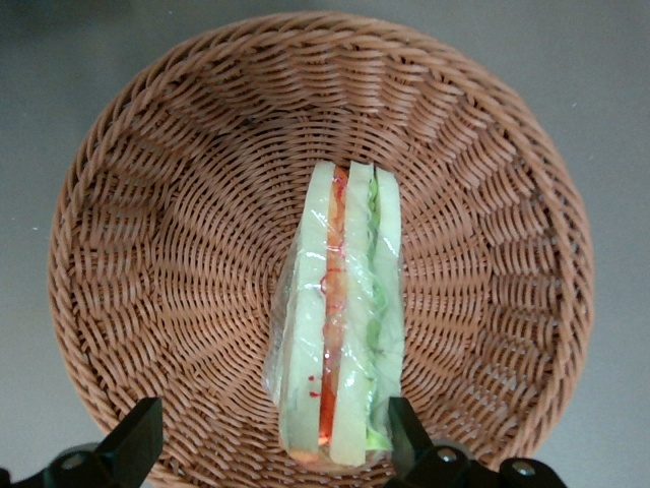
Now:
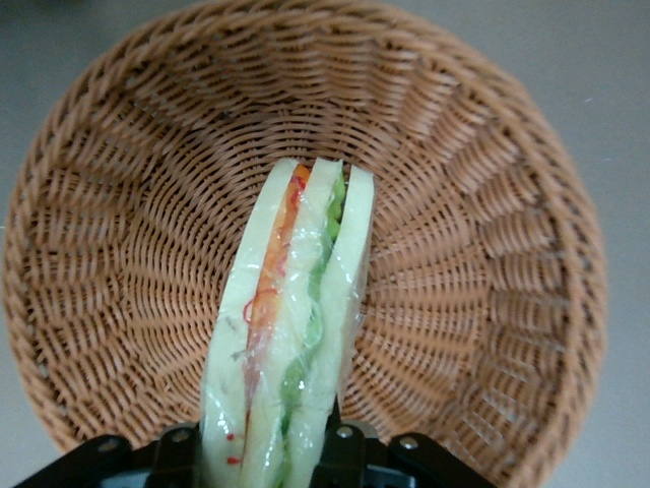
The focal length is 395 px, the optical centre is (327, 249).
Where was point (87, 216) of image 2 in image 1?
[123, 215]
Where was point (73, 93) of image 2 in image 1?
[118, 103]
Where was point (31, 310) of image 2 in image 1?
[76, 303]
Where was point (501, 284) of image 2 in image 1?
[501, 269]
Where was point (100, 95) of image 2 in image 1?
[142, 105]
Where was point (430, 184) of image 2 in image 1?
[436, 181]
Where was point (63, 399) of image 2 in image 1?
[105, 384]
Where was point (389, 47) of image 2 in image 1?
[403, 62]
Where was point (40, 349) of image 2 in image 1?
[83, 338]
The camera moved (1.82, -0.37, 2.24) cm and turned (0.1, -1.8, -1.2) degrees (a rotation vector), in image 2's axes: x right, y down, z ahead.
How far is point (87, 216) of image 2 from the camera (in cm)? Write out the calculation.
In image 1: (123, 215)
Lens distortion: small
Without the rotation = (123, 215) rotated by (-0.1, 1.8, 1.2) degrees = (139, 212)
Parallax in x = 139 - 87 = 52 px
Pixels from centre = 139 - 327 = -188 px
Depth = (focal length × move right - pixels from centre × move ahead) / parallax = (395 × 1.82 - (-188) × 2.24) / 52 = (718.9 - (-421.12)) / 52 = 1140.02 / 52 = 21.9 cm
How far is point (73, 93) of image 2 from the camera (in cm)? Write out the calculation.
In image 1: (118, 103)
Lens distortion: small
Without the rotation = (118, 103) rotated by (-0.1, 1.8, 1.2) degrees = (137, 102)
Parallax in x = 137 - 73 = 64 px
Pixels from centre = 137 - 327 = -190 px
Depth = (focal length × move right - pixels from centre × move ahead) / parallax = (395 × 1.82 - (-190) × 2.24) / 64 = (718.9 - (-425.6)) / 64 = 1144.5 / 64 = 17.9 cm
